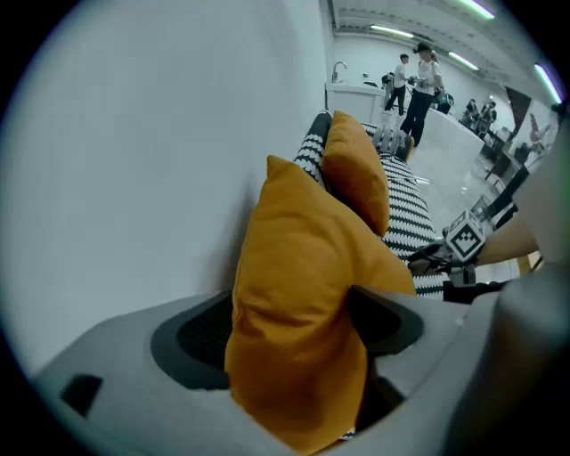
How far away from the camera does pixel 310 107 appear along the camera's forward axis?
450mm

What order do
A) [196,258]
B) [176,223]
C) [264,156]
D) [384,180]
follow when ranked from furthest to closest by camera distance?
1. [384,180]
2. [264,156]
3. [196,258]
4. [176,223]

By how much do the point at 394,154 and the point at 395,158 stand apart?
0.108 ft

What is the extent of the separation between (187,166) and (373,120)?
143.8 cm

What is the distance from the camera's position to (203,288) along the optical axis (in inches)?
5.00

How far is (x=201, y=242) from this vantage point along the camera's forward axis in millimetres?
122

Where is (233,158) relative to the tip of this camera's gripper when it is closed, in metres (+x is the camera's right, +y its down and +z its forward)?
(-0.073, -0.138, 0.036)

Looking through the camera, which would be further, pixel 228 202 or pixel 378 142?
pixel 378 142

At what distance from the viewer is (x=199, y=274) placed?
0.397 ft

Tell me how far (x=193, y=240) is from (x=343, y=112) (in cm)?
75.8

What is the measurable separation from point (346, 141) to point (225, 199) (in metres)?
0.376

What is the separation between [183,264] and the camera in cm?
10.4

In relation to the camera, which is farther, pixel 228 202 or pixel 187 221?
pixel 228 202

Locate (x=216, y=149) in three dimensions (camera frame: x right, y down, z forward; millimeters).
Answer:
(-75, -83, 120)

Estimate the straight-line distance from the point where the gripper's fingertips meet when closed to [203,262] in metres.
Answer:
0.100

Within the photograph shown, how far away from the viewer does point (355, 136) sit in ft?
1.255

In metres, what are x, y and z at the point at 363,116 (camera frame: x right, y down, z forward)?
(0.659, -0.967, 0.874)

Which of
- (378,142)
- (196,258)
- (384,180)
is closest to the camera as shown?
(196,258)

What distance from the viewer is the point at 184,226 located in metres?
0.103

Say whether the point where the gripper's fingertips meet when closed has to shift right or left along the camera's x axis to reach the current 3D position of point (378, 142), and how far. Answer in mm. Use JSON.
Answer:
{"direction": "right", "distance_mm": 562}

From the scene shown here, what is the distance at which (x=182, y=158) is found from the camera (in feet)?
0.290

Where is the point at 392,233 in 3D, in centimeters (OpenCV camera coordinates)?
(41.9, 2.6, 46.0)

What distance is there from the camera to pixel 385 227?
0.434 meters

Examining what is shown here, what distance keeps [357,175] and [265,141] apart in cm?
26.3

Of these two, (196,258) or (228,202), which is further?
(228,202)

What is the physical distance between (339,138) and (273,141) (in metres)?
0.232
